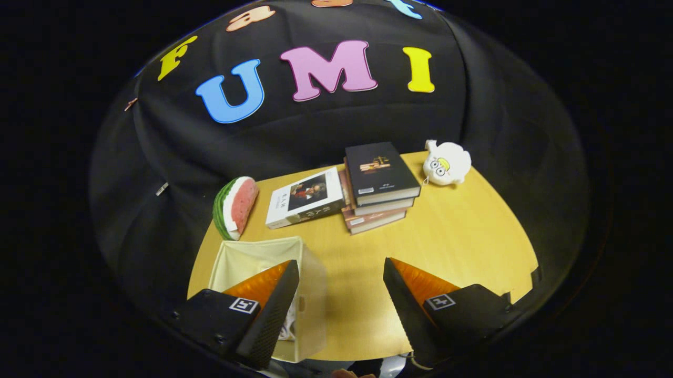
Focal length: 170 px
Prompt: Depth of the spot at (263,116) from the viewer?
Response: It's roughly 61.7 cm from the lens.

Prompt: Would you say the spot at (193,178) sits under 150 cm away from the camera?
Response: yes

Prompt: Compare the depth of the spot at (274,140) and the spot at (358,318); which is closer to the camera?
Response: The spot at (358,318), I think.

Prompt: What's the z-distance of the spot at (284,95) from the camera?
Response: It's about 56.6 cm away.

Prompt: Measure the straight-line distance from the spot at (263,116) to the spot at (358,96).
Response: It's about 41.9 cm.

Prompt: Find the distance between the spot at (358,96) and the camera.
Response: Estimated at 61.5 cm.

